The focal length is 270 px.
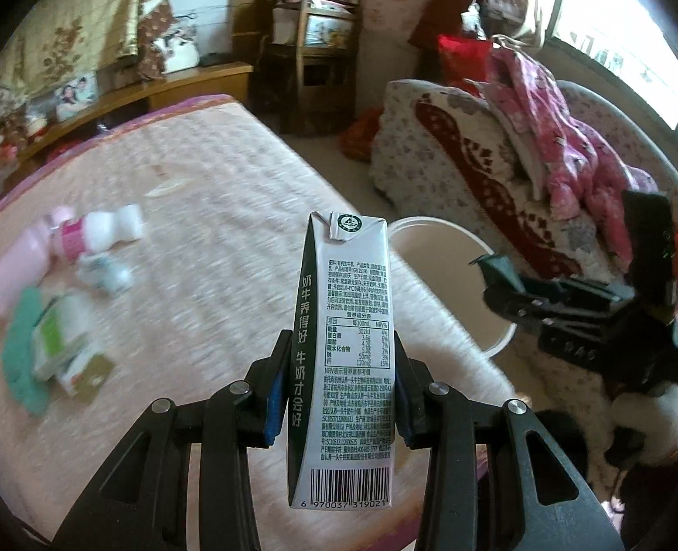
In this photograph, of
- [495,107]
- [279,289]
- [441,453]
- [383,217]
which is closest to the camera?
[441,453]

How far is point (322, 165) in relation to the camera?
1168 mm

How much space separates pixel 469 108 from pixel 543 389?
915 mm

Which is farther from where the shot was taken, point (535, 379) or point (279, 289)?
point (535, 379)

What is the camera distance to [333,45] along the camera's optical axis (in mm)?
1021

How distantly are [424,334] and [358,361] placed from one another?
15.8 cm

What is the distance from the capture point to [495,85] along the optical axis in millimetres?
498

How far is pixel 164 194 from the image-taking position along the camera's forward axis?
0.284 m

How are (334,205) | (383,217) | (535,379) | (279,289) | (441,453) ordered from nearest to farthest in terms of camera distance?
(441,453) → (279,289) → (334,205) → (535,379) → (383,217)

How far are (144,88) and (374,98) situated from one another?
1.256 metres

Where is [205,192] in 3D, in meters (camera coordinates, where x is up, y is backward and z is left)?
(0.103, -0.294, 0.167)

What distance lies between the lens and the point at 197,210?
0.274m

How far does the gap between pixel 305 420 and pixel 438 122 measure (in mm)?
786

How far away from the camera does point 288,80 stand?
3.543 feet

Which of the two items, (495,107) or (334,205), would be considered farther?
(495,107)

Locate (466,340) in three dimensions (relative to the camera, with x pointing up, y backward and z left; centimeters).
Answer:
(-6.2, -23.0, -12.1)

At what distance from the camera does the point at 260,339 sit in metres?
0.201

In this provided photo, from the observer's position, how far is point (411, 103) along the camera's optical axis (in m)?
0.686

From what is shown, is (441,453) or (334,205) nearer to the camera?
(441,453)

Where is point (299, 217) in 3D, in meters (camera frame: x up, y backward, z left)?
(0.063, -0.289, 0.044)

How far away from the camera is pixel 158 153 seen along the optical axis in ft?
1.128

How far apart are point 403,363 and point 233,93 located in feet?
4.892

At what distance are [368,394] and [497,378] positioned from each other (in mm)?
192
